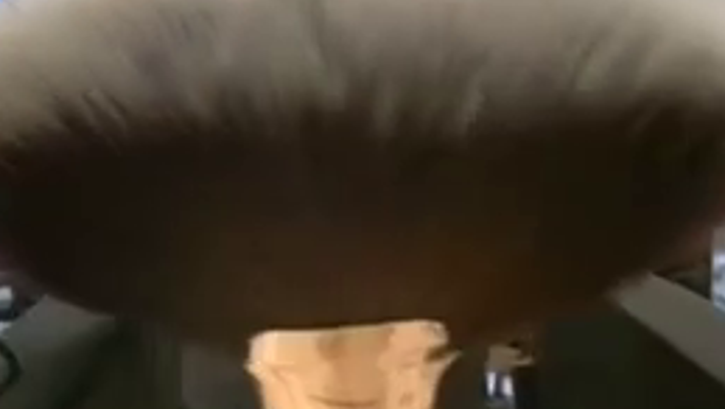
How far from the camera would you say the surface at column 474, row 278 is, in cm? Number only.
=> 7.7
how far is the surface at column 197, row 253 from the surface at column 474, row 278 in real life
(Unit: cm) Number only.
=> 2.3
How far is the surface at column 99, row 43 away from the surface at column 200, row 303, in cm? Number only.
=> 2.7
i need the depth for the surface at column 99, row 43
(Unit: cm) Number only.
=> 6.0
How far back from the surface at column 524, row 110 is the surface at column 412, row 373 along the optical axis, in cm? Number only.
=> 2.6
What's the range from the camera to the surface at column 29, row 197, in cm? Number only.
=> 6.5
